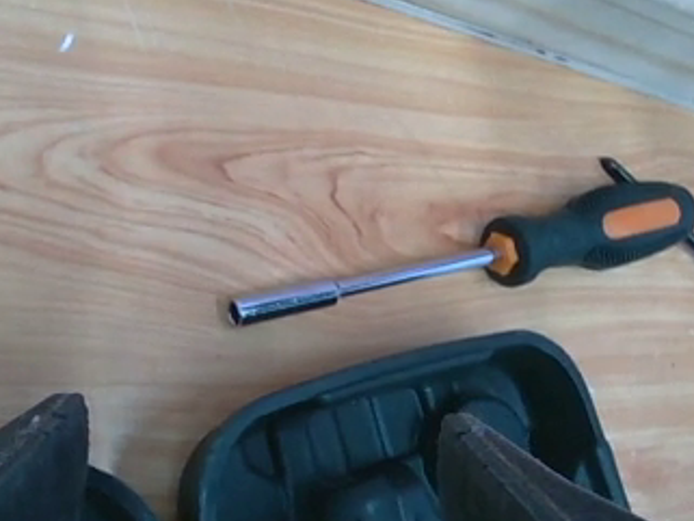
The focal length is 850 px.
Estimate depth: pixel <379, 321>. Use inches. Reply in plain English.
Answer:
In this image, the depth of pixel <379, 321> is roughly 11.0 inches.
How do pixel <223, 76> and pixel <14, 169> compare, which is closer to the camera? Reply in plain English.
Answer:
Of pixel <223, 76> and pixel <14, 169>, the shallower in depth is pixel <14, 169>.
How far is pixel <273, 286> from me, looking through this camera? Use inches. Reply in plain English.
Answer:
The camera is separated from pixel <273, 286> by 10.2 inches.
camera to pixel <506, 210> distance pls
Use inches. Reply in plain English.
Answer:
The camera sees pixel <506, 210> at a depth of 12.7 inches.
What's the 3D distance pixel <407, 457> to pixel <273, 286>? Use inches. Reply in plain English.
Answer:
Straight-line distance, pixel <407, 457> to pixel <273, 286>: 2.6 inches.
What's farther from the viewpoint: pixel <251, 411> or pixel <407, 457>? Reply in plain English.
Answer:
Between pixel <251, 411> and pixel <407, 457>, the one lying at greater depth is pixel <407, 457>.
